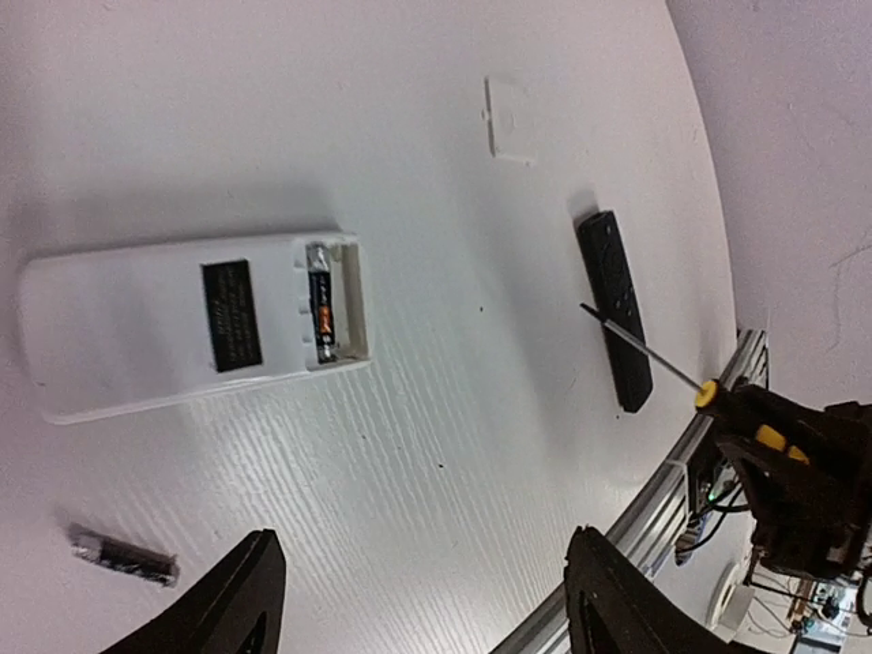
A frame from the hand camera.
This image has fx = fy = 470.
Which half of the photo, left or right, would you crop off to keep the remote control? left
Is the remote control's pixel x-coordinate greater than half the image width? yes
